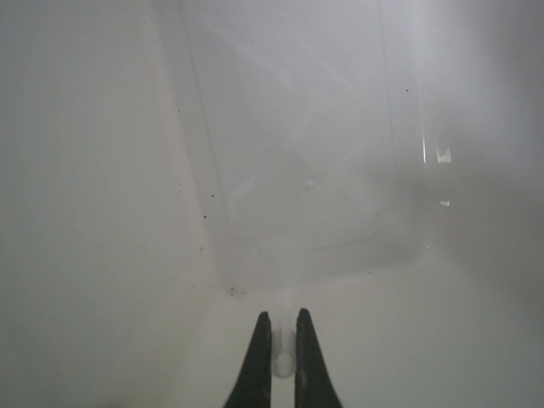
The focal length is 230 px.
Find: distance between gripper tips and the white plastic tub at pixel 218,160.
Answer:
11.7 centimeters
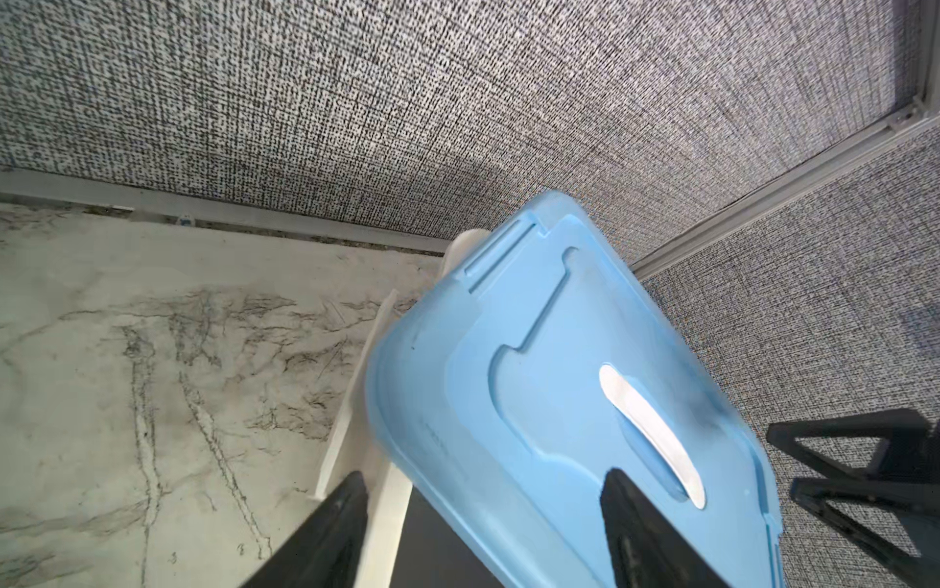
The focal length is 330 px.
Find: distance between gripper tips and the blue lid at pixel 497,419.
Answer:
5.6 centimeters
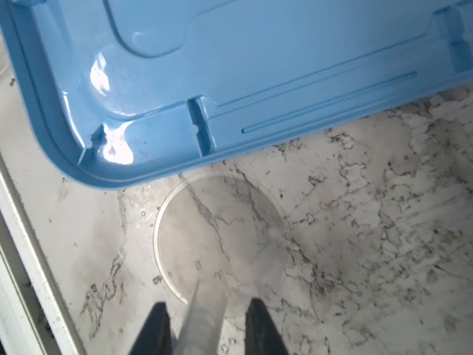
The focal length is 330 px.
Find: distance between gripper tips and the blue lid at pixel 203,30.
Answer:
10.4 centimeters
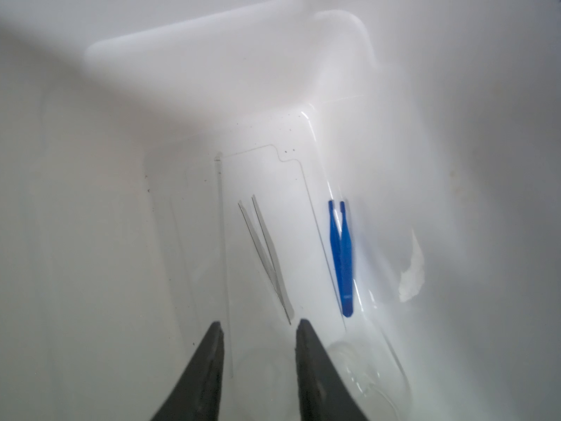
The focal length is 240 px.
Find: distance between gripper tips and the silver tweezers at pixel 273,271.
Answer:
14.1 centimeters
